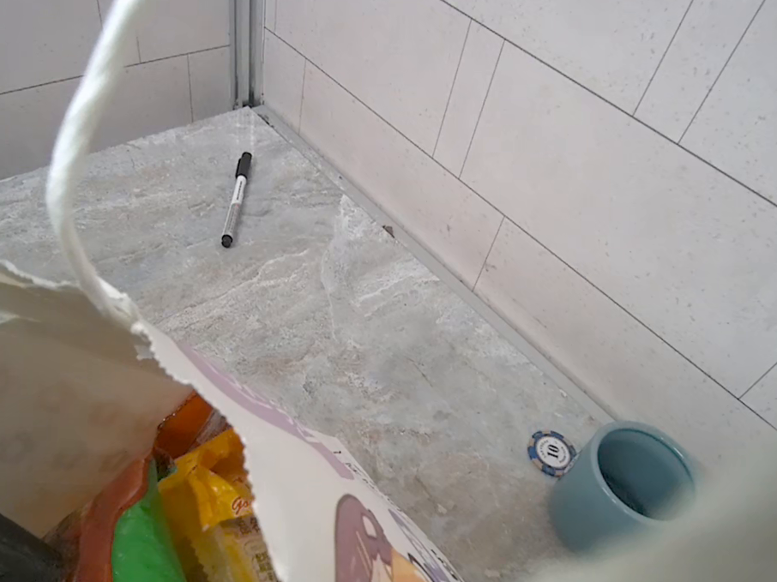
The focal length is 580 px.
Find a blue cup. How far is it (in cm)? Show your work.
Location: (599, 500)
Endpoints: (572, 550), (667, 436)
Size in the image = √((667 − 572)² + (550 − 436)²) = 148 px
Actual size ≈ 10.1 cm
Depth = focal length × actual size ÷ size in the image = 580 × 10.1 ÷ 148 = 39.6 cm
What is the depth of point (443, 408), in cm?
48.8
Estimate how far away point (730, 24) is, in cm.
35.2
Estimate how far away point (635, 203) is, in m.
0.441
